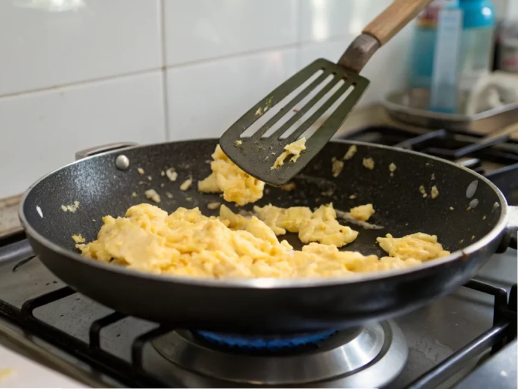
**how far away is the pan rim located at (268, 282) from the camera in this shot
Measure in centimetres. No need to be exact.**
51 centimetres

**Point (184, 256) is how far from the camera in centimetres? No need to be exact.**
60 centimetres

**Which is the more distant of point (375, 108) and point (133, 62)?**
point (375, 108)

**what depth is the pan interior located at (310, 191) at
Measure in centimetres. No need to be exact.**
76 centimetres

**How distant is point (133, 62) from point (143, 284) in centimetres? No need to be exact.**
30 centimetres

**How far is point (143, 284) from me, looking through this camera in centimetres? No need to be exact.**
52 centimetres

